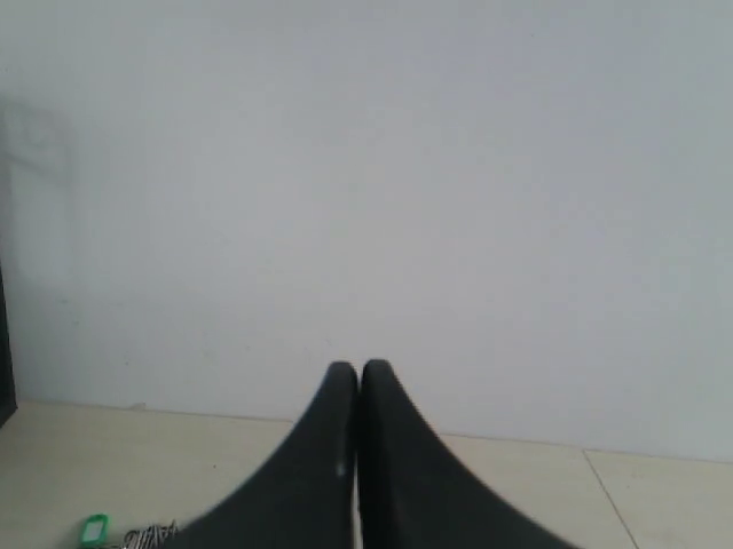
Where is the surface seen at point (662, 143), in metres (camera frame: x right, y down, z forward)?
(0.316, -0.115, 0.604)

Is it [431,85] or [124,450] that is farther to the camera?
[124,450]

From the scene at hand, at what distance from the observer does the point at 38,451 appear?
649mm

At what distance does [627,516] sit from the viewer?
2.143 feet

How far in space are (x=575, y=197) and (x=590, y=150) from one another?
53 mm

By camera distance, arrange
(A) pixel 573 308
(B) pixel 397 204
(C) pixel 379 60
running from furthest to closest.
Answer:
(A) pixel 573 308, (B) pixel 397 204, (C) pixel 379 60

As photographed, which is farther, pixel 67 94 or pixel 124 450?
pixel 124 450

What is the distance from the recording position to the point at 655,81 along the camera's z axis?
1.905 ft

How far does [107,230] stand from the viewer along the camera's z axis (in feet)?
2.111

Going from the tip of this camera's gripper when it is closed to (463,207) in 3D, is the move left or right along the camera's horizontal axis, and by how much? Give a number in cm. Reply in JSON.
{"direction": "right", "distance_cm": 11.1}

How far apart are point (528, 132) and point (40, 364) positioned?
25.43 inches

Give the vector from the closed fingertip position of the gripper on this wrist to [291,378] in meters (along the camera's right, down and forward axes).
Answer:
(-0.093, 0.129, 0.599)

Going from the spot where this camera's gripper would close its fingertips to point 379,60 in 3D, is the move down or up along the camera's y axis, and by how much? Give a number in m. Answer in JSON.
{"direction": "up", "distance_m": 0.226}

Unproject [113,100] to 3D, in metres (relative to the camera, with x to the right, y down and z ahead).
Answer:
(-0.260, -0.157, 0.589)

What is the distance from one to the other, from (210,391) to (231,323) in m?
0.106

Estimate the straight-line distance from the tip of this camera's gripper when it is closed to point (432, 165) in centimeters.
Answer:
51.4

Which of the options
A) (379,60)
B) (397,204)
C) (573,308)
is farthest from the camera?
(573,308)

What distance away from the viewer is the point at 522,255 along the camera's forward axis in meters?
0.653

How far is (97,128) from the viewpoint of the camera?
0.600 metres

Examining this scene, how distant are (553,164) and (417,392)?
0.329 meters

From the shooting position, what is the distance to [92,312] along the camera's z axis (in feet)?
2.242

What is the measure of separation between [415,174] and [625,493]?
46.5 cm

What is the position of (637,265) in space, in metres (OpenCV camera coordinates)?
(0.315, 0.017, 0.658)

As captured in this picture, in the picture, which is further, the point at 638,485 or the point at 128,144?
the point at 638,485

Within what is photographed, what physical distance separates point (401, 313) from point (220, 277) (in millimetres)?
220

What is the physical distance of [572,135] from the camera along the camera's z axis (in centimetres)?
60.1

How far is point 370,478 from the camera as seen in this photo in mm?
91
